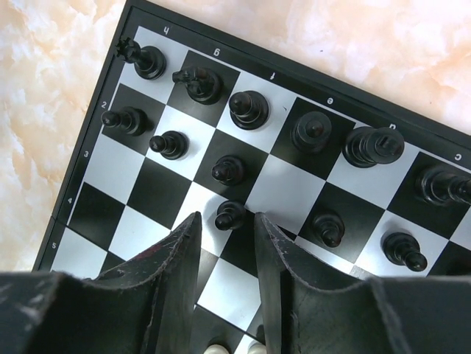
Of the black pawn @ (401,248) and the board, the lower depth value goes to the black pawn.
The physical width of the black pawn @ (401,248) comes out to 2.1 cm.
